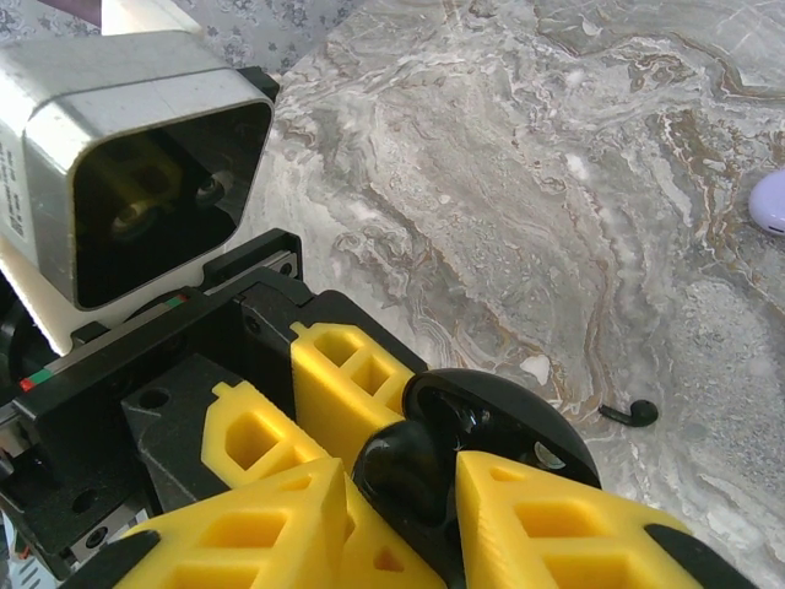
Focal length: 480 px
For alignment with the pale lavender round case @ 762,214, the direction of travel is right.
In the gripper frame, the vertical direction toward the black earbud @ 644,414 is down.
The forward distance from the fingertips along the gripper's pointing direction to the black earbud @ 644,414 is 16 cm.
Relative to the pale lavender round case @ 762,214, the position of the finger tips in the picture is lower.
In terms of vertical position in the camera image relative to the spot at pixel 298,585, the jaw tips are further up.
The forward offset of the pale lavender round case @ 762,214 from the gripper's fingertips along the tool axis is 23 cm.
